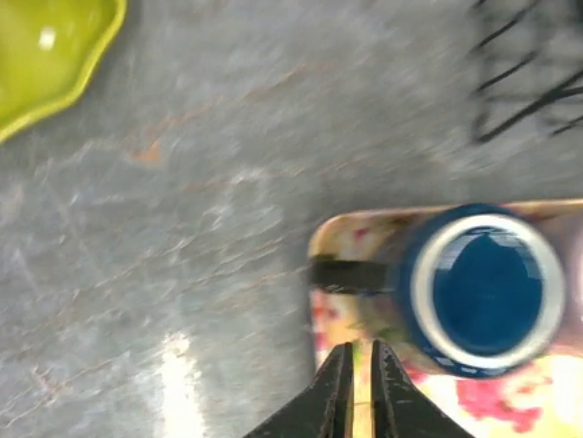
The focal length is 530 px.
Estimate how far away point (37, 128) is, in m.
0.290
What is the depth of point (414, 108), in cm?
33.2
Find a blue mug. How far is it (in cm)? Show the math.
Location: (461, 289)
Opposite edges: (416, 221), (476, 378)
Size in the image = √((476 - 416)² + (378 - 221)²) = 168 px
Physical size ≈ 7.8 cm
Distance = focal length · physical size / size in the image = 530 · 7.8 / 168 = 24.6 cm
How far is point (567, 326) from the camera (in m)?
0.264
